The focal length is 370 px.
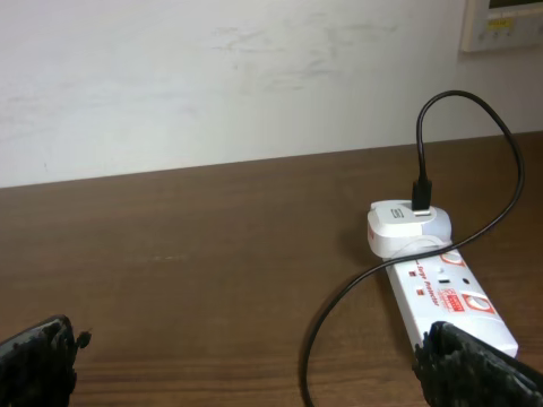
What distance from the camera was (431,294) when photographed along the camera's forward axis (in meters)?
0.294

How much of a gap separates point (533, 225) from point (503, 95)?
11.09 inches

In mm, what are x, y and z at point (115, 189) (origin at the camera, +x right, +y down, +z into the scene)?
(-248, -22, 571)

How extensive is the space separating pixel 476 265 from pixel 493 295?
1.57 inches

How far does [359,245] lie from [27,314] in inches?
13.44

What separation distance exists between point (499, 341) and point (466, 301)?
0.036 metres

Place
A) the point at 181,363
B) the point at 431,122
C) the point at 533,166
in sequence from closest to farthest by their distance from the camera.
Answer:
1. the point at 181,363
2. the point at 533,166
3. the point at 431,122

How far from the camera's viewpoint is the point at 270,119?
589 millimetres

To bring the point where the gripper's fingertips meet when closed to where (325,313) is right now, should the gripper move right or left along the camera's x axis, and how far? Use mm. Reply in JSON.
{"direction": "right", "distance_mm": 51}

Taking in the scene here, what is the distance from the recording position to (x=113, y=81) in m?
0.547

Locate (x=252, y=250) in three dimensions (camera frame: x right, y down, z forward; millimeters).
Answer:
(-21, 52, 406)

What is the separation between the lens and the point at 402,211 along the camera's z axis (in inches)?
13.37

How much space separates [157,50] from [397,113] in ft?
1.258

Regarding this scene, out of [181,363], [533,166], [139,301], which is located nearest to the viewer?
[181,363]

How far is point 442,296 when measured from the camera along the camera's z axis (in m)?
0.291

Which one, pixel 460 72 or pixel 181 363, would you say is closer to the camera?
pixel 181 363

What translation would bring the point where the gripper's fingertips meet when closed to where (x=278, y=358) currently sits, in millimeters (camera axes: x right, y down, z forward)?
(11, 85, 189)

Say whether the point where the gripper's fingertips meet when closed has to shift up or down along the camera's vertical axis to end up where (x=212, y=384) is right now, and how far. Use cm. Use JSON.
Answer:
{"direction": "down", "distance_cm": 9.9}

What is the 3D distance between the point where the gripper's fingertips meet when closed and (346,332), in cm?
22.7

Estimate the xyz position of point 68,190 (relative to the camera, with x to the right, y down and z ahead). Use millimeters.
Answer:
(-333, -21, 583)

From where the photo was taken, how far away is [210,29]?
52.0 centimetres

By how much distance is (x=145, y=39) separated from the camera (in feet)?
1.708

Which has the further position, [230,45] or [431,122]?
[431,122]

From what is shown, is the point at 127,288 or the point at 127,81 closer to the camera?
the point at 127,288

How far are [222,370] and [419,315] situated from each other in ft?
0.502

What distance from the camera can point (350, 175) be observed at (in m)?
0.544

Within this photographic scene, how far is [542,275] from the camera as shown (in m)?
0.339
